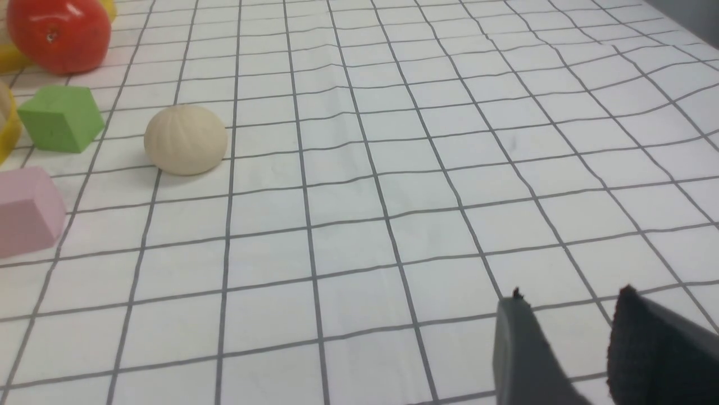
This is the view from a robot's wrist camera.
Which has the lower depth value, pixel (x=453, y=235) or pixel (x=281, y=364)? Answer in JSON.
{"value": "pixel (x=281, y=364)"}
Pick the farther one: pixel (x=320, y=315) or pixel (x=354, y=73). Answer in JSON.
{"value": "pixel (x=354, y=73)"}
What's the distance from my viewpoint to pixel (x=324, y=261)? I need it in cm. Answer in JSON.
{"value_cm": 28.7}
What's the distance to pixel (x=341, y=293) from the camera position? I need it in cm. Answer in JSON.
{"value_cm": 27.1}
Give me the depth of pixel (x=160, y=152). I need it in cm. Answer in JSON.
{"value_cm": 32.9}
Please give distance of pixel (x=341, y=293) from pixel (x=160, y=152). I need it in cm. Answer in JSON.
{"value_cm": 15.6}
